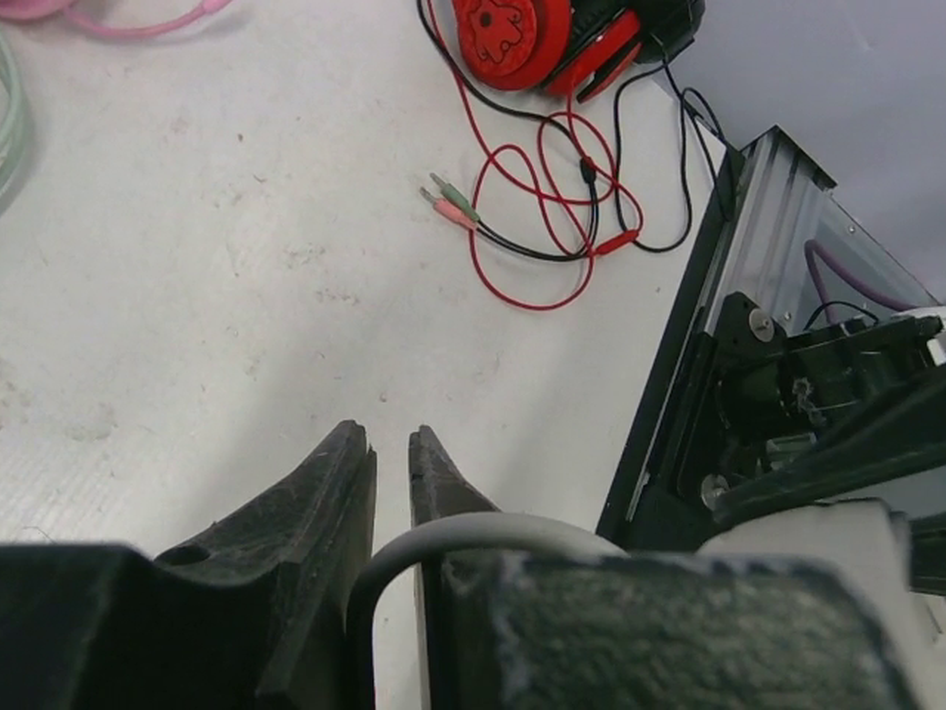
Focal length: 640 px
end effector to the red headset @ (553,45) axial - 369 millimeters
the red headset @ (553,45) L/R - right
